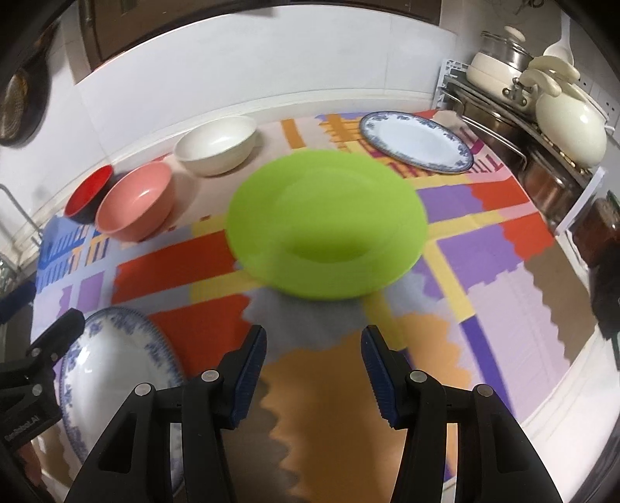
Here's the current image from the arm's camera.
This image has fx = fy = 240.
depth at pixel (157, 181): 0.260 m
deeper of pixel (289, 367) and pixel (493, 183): Pixel (493, 183)
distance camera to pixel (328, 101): 0.357 m
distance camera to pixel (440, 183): 0.289 m
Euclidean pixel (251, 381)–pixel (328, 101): 0.443 m
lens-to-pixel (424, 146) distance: 0.339 m
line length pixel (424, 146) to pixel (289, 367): 0.388 m
